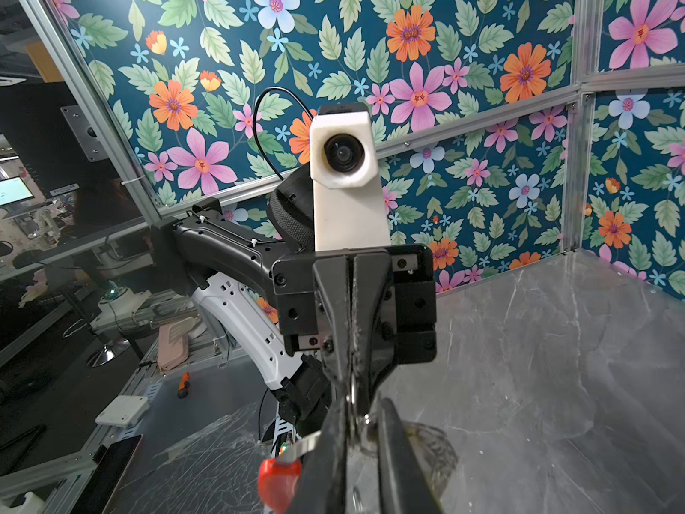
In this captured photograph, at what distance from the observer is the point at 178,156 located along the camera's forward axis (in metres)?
0.651

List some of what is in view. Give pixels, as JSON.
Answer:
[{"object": "small silver ring", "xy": [366, 446]}]

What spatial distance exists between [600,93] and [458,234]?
1.411 feet

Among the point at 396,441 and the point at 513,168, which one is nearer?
the point at 396,441

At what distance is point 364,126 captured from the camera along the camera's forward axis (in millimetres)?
155

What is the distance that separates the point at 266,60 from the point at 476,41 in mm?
453

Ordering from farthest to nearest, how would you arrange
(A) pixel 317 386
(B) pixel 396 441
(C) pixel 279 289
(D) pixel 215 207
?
(A) pixel 317 386 → (D) pixel 215 207 → (C) pixel 279 289 → (B) pixel 396 441

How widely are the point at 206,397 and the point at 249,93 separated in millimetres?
648

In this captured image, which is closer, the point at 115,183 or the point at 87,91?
the point at 87,91

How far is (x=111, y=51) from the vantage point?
569 mm

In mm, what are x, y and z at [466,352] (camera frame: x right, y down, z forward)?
(263, 187, 597)

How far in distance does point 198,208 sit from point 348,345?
1.262 feet

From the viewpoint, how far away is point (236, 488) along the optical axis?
51.1 cm

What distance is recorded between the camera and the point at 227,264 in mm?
366

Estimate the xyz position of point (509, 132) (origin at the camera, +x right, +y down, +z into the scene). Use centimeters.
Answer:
(41.8, -29.1, 68.6)

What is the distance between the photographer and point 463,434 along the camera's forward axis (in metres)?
0.471

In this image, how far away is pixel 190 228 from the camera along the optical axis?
1.282 feet

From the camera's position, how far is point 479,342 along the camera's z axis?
0.608 m
